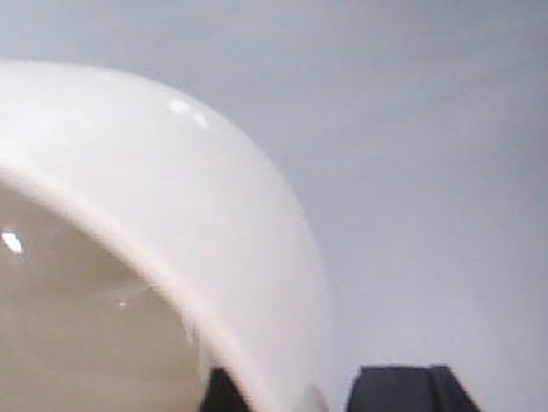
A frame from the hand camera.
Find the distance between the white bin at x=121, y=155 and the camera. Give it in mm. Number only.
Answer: 119
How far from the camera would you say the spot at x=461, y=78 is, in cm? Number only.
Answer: 135.3
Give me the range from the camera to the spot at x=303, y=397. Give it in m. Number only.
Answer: 0.106
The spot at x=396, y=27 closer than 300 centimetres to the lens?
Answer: yes
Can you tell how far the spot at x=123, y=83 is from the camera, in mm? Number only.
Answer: 158
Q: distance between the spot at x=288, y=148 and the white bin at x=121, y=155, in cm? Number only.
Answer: 120.1
